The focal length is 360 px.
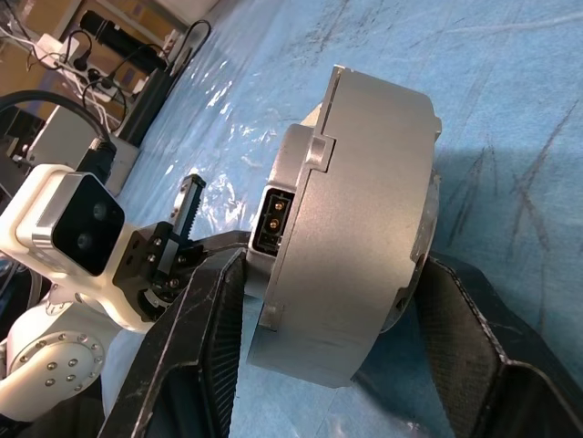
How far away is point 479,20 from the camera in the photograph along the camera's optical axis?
15.9 cm

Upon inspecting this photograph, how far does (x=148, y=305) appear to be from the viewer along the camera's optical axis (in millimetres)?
201

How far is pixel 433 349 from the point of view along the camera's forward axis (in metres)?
0.09

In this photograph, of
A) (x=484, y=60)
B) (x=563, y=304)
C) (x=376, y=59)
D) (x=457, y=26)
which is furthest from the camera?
(x=376, y=59)

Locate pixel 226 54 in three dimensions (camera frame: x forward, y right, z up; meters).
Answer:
(0.572, -0.099, 0.267)

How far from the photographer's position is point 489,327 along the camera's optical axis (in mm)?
65

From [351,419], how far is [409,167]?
87 mm

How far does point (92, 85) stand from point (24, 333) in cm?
91.3

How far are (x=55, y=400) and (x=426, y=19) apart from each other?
329 millimetres

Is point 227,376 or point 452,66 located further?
point 452,66

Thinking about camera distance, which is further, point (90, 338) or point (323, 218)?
point (90, 338)

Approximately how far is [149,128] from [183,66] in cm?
17.2

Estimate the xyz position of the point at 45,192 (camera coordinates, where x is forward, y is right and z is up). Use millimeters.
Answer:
(159, -109, 13)

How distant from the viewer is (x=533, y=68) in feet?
0.42

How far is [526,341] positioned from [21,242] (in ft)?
0.59

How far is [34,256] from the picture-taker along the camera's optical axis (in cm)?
15.8

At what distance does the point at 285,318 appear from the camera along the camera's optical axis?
8.6 cm

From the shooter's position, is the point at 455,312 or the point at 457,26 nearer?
the point at 455,312

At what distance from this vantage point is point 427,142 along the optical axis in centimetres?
8.9

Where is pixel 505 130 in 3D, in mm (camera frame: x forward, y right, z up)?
(125, 75, 32)

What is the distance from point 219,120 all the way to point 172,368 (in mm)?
393

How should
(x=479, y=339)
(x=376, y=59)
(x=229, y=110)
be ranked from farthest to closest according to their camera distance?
(x=229, y=110), (x=376, y=59), (x=479, y=339)

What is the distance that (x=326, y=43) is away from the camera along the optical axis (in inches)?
10.98
